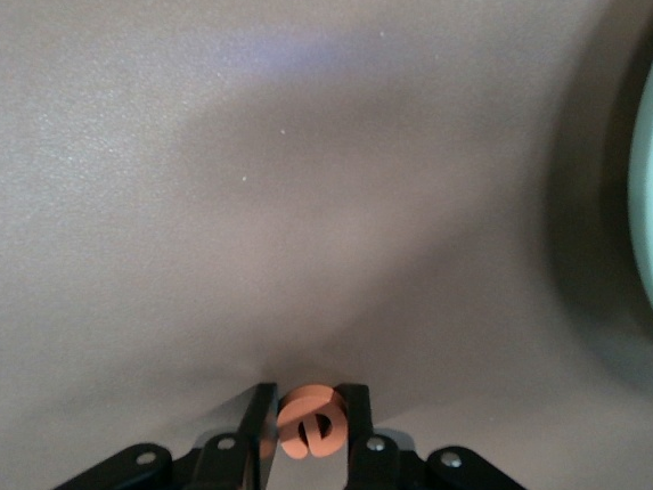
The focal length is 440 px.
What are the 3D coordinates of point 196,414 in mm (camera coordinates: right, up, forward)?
(-46, -61, 158)

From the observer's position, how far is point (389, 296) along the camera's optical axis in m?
0.15

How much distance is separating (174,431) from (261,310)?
0.186ft

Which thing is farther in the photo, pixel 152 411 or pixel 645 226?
pixel 152 411

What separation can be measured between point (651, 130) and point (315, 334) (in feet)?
0.38

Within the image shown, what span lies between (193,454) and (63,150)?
0.316ft

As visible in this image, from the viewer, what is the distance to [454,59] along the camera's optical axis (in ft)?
0.43

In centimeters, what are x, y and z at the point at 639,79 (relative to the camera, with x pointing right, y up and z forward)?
(9.9, 5.2, 13.5)

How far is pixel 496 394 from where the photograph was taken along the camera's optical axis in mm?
162

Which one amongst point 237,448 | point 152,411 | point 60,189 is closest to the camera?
point 237,448

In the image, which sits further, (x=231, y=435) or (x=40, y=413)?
(x=40, y=413)

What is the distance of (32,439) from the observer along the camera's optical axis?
0.517ft

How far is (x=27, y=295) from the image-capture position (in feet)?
0.47

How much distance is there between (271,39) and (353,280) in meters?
0.08

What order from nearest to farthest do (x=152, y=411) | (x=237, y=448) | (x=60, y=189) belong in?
(x=237, y=448)
(x=60, y=189)
(x=152, y=411)

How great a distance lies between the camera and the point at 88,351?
0.15m

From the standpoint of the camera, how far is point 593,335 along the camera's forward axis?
0.515 ft

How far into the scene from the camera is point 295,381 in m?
0.16

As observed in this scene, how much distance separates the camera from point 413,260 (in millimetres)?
148

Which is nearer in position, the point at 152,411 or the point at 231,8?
the point at 231,8

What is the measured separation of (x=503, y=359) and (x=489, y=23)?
0.11 meters

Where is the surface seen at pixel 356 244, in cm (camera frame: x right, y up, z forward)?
(1.0, 0.0, 14.5)

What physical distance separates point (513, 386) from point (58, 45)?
186mm
